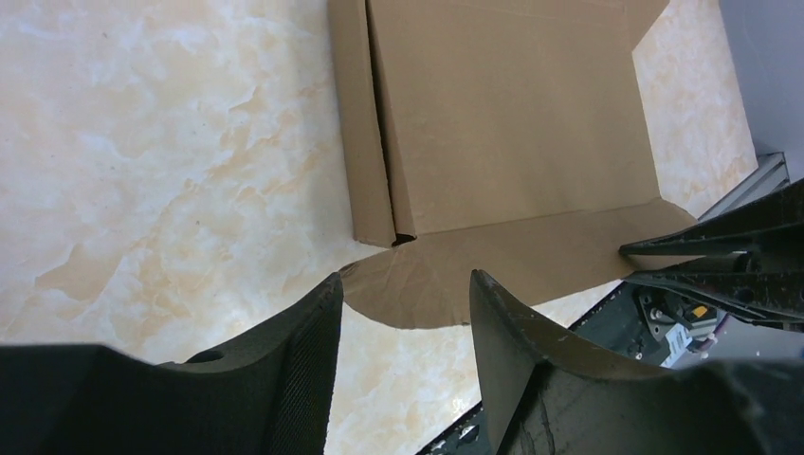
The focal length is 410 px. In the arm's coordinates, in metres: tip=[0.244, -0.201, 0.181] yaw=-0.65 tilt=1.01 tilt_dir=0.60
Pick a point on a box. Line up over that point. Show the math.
Box: pixel (501, 171)
Going straight down, the gripper lands at: (305, 266)
Offset right in the picture ~ 0.113 m
Offset up in the picture ~ 0.067 m
Picture right, in the arm's axes = (cos(yaw), sin(yaw)) = (cos(-0.65), sin(-0.65)) = (0.796, -0.605)
Picture up, in the arm's axes = (-sin(yaw), cos(yaw)) = (0.605, 0.796)
Move = offset right * picture right + offset up * picture up = 0.113 * (0.796, -0.605) + 0.067 * (0.605, 0.796) = (0.130, -0.015) m
Target = tip + move = (0.244, -0.201) + (0.130, -0.015) = (0.374, -0.216) m
Distance to move = sqrt(0.130**2 + (-0.015)**2) = 0.131 m
Lined up already (within 0.02 m)? 0.131 >= 0.02, so no
